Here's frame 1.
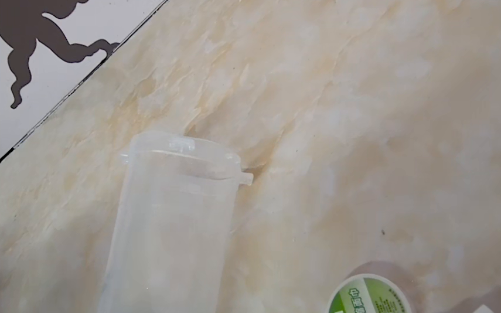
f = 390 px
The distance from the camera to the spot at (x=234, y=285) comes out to 267 millimetres.
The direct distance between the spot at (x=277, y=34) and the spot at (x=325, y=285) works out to 208 millimetres.
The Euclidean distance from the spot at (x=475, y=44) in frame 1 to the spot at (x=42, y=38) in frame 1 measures 508 millimetres.
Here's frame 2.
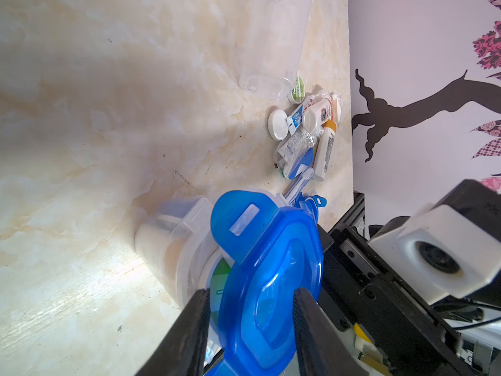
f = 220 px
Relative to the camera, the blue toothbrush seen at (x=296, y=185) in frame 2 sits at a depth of 390 millimetres.
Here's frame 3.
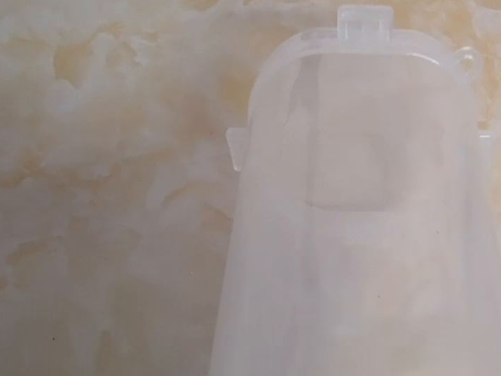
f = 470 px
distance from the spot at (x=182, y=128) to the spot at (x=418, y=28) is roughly 123 millimetres
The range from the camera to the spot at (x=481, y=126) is 211 millimetres.
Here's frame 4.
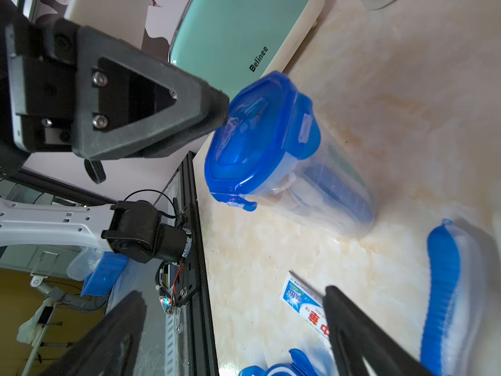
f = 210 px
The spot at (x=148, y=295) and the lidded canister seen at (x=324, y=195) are 514 millimetres apart.
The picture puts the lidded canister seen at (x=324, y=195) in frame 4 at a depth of 155 millimetres.
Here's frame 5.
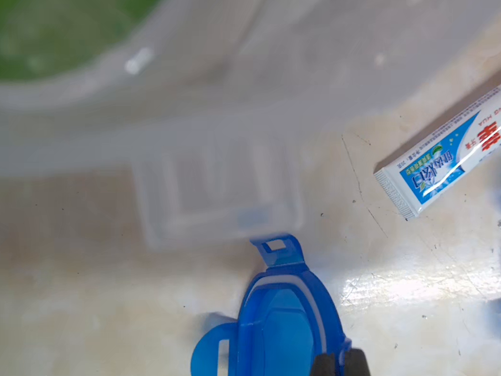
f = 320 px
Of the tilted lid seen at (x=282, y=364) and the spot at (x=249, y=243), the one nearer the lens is the tilted lid seen at (x=282, y=364).
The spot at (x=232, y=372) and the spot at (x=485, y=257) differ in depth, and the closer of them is the spot at (x=485, y=257).
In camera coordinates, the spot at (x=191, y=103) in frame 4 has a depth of 95 millimetres.
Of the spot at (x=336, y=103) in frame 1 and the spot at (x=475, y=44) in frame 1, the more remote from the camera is the spot at (x=336, y=103) in frame 1.
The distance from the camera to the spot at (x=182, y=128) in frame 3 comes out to 214 millimetres.
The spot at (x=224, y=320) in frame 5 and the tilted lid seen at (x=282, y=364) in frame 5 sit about 44 millimetres from each other.
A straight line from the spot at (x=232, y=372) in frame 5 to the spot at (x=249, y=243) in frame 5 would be 62 millimetres long.
